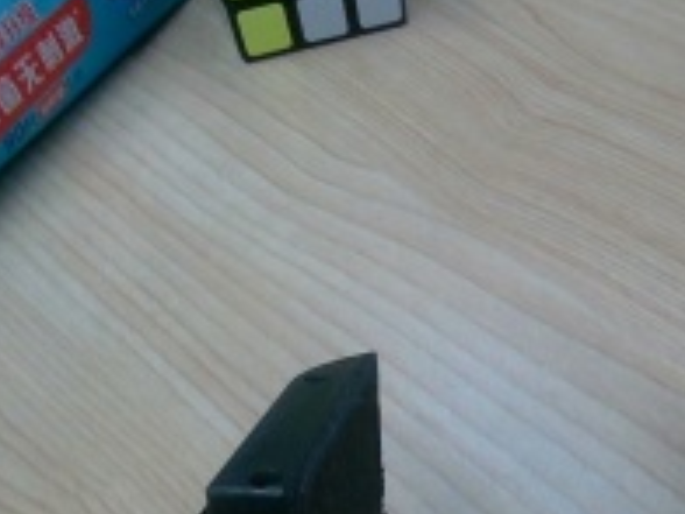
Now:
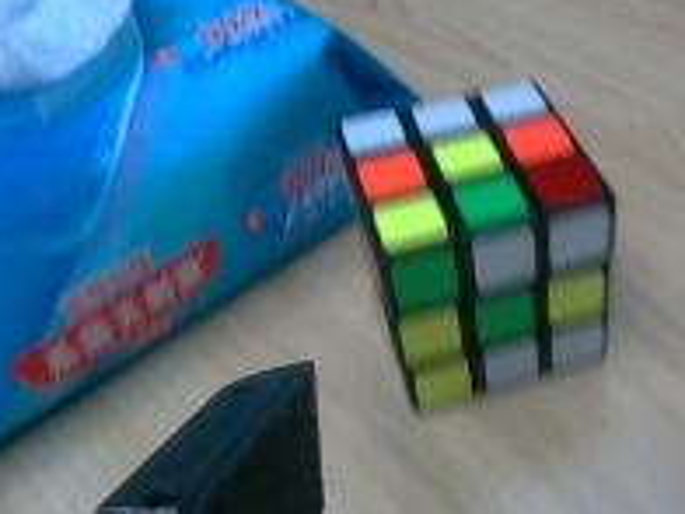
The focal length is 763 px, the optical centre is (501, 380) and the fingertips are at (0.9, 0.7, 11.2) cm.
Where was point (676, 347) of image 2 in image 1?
[465, 14]
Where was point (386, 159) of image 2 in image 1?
out of view
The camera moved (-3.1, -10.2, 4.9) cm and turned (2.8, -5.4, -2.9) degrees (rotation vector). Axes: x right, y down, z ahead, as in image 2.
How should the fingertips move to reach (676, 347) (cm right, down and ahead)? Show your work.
In image 1: (465, 14)
Lens distortion: small
Without the rotation = (465, 14) rotated by (-2.8, 5.4, 2.9) degrees = (554, 59)
Disparity in y = 59 − 347 = -288 px
Pixels from centre = 59 − 380 = -321 px
Depth = (focal length × move down − pixels from centre × move ahead) ÷ disparity = (763 × (-10.2) − (-321) × 4.9) ÷ (-288) = (-7782.6 − (-1572.9)) ÷ (-288) = -6209.7 ÷ (-288) = 21.6 cm
Right of the camera = (x − centre x) × depth ÷ focal length = (676 − 501) × 21.6 ÷ 763 = 5.0 cm
Down from the camera = (y − centre y) × depth ÷ focal length = (347 − 380) × 21.6 ÷ 763 = -0.9 cm
From the fingertips = (right, down, depth) − fingertips = (5.0, -0.9, 21.6) − (0.9, 0.7, 11.2) = (4.1, -1.6, 10.4) cm
Would closing now pinch that exact spot? no
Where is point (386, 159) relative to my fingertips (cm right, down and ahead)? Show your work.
In image 1: out of view, so can't triangulate
Depth by eye ≈ 18.3 cm
Right of the camera = (x − centre x) × depth ÷ focal length = (386 − 501) × 18.3 ÷ 763 = -2.8 cm
Down from the camera = (y − centre y) × depth ÷ focal length = (159 − 380) × 18.3 ÷ 763 = -5.3 cm
From the fingertips = (right, down, depth) − fingertips = (-2.8, -5.3, 18.3) − (0.9, 0.7, 11.2) = (-3.7, -6.0, 7.1) cm
Would closing now pinch that exact spot? no
